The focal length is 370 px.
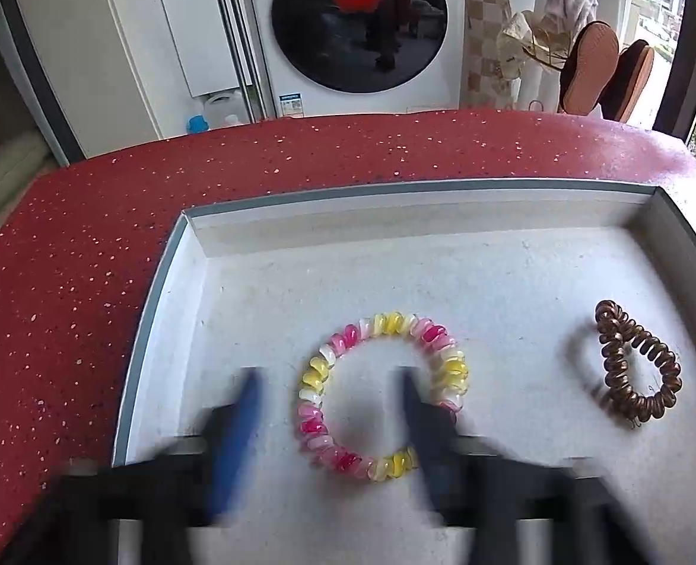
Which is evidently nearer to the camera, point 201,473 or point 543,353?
point 201,473

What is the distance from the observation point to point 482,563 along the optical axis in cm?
4.7

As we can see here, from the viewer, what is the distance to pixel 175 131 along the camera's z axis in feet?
2.958

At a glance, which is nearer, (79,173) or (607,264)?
(607,264)

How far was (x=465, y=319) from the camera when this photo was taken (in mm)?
159

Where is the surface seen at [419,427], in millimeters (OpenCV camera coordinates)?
(20, 39, 93)

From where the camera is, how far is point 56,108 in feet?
2.153

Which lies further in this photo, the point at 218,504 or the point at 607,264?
the point at 607,264

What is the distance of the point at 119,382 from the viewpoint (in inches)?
6.07

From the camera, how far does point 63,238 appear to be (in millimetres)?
230

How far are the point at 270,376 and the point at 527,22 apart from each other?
967mm

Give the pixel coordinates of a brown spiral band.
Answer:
(635, 363)

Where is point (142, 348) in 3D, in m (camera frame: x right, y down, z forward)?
(-0.081, 0.026, 0.127)

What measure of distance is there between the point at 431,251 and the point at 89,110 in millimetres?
969

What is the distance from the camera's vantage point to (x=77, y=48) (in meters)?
0.550

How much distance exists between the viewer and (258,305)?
0.173m

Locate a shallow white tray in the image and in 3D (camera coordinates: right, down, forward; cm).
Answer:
(420, 219), at (3.7, -3.2, 18.3)

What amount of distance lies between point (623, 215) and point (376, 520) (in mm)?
222
